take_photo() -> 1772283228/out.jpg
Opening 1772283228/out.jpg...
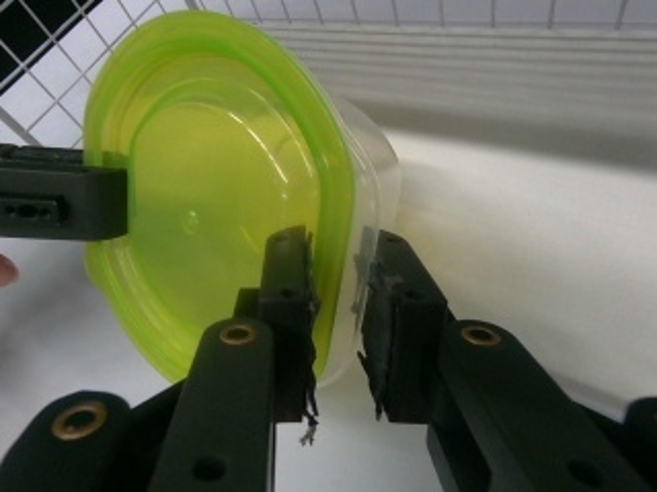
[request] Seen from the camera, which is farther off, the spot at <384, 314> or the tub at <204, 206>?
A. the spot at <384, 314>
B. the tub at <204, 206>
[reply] B. the tub at <204, 206>
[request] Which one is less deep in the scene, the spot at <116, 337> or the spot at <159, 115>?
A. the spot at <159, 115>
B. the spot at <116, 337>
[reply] A. the spot at <159, 115>
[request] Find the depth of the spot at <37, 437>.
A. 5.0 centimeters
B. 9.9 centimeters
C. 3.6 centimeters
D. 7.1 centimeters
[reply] A. 5.0 centimeters
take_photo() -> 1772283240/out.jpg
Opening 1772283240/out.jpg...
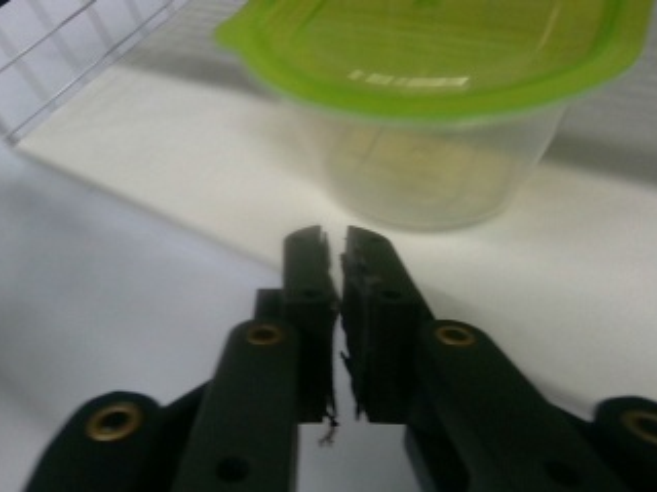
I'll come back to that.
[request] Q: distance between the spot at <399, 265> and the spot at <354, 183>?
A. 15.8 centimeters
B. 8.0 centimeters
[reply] B. 8.0 centimeters
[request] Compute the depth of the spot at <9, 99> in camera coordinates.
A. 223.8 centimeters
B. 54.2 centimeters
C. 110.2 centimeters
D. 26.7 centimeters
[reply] D. 26.7 centimeters
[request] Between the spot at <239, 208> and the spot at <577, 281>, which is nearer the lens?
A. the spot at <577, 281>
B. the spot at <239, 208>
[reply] A. the spot at <577, 281>
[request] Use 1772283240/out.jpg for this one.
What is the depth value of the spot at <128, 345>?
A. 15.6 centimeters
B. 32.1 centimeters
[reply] A. 15.6 centimeters
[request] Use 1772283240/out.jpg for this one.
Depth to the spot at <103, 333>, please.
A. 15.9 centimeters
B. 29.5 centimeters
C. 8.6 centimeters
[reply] A. 15.9 centimeters
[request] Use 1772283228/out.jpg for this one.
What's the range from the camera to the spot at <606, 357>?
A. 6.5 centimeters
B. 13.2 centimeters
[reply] B. 13.2 centimeters
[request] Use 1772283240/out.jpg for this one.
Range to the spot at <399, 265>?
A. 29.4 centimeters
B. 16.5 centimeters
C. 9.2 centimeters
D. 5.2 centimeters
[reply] C. 9.2 centimeters
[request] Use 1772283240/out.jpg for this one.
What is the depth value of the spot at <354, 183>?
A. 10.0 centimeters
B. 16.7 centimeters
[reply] B. 16.7 centimeters
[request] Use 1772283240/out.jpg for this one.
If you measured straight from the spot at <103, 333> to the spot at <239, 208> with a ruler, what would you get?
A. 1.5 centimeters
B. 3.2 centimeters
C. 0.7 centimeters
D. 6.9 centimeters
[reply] D. 6.9 centimeters
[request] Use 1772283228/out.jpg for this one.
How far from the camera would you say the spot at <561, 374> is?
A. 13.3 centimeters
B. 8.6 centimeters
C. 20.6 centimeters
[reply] A. 13.3 centimeters
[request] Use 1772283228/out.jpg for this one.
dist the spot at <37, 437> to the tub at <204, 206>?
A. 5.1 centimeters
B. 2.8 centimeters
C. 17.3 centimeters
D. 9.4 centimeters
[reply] D. 9.4 centimeters
